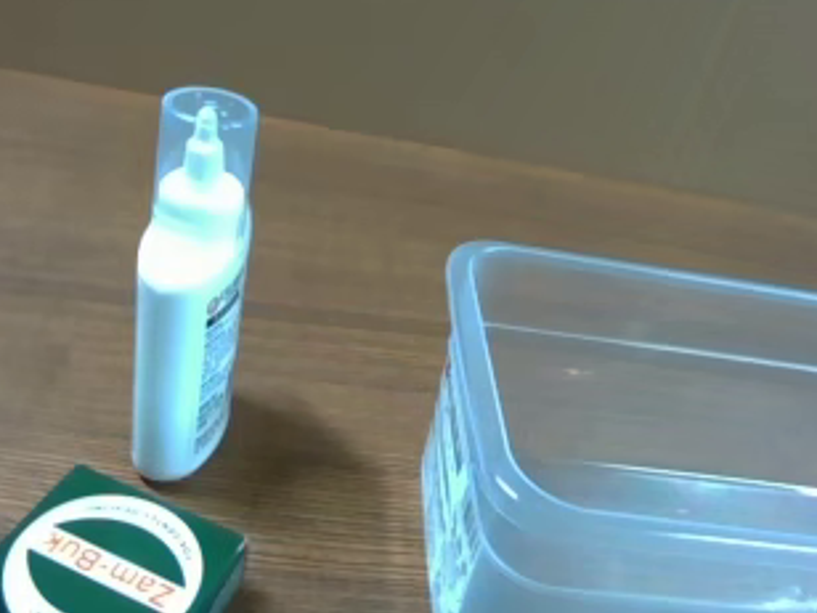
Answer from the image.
<question>Give the depth of the green Zam-Buk box at (115, 563) relative to the camera.</question>
<answer>252 millimeters</answer>
<question>Hey, how wide's the white bottle at (192, 253)?</question>
<answer>34 millimeters</answer>
<question>Estimate the camera's range to the white bottle at (192, 253).</question>
<answer>267 millimeters</answer>
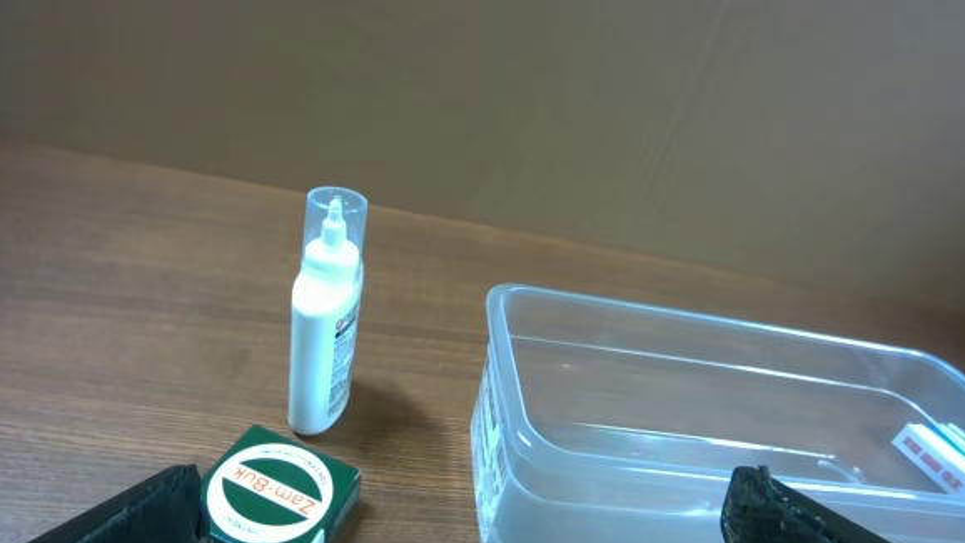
<question>Give the depth of the white bottle at (326, 291) relative to the camera.</question>
<answer>266 millimeters</answer>
<question>Estimate the camera's range to the green Zam-Buk box at (277, 487).</question>
<answer>252 millimeters</answer>
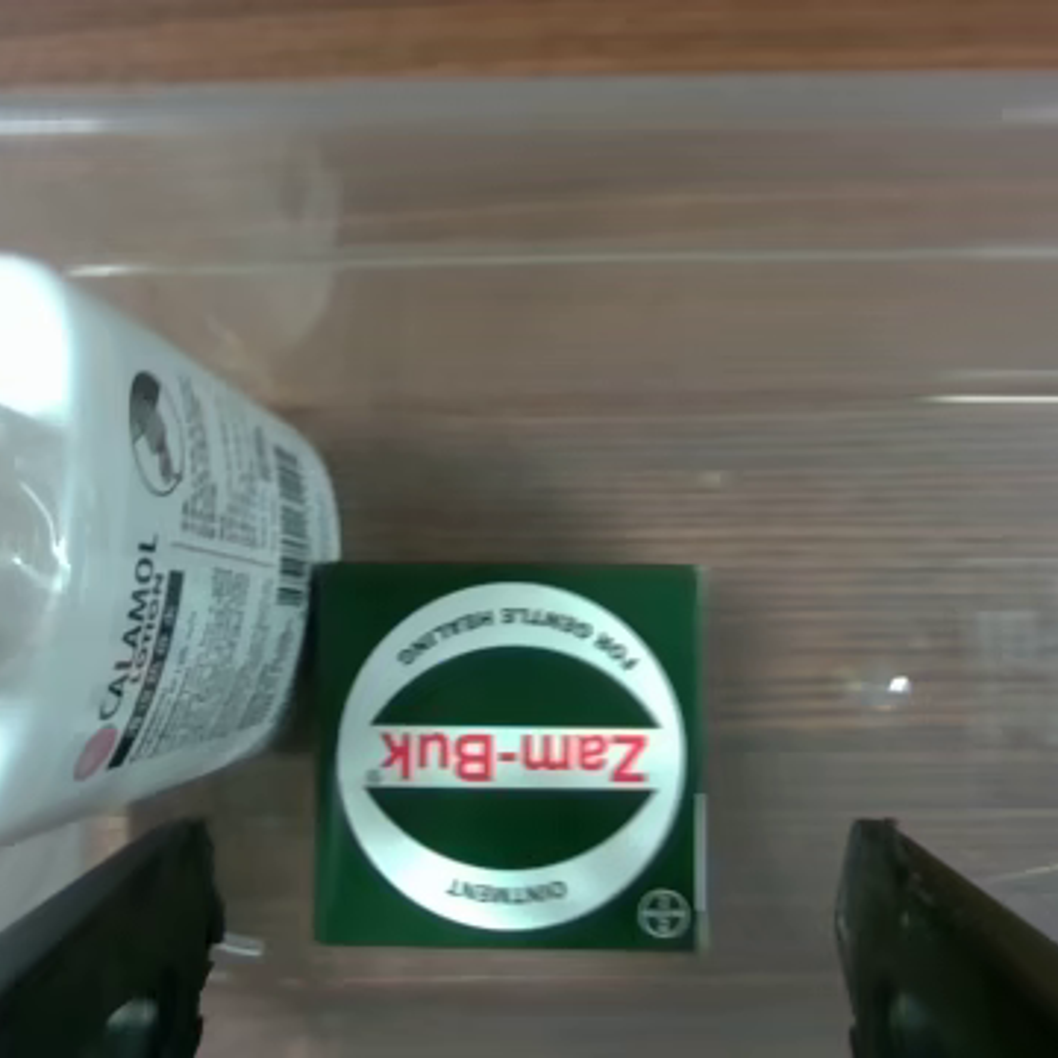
<question>Give the depth of the green Zam-Buk box at (509, 674) relative to the camera.</question>
<answer>154 millimeters</answer>
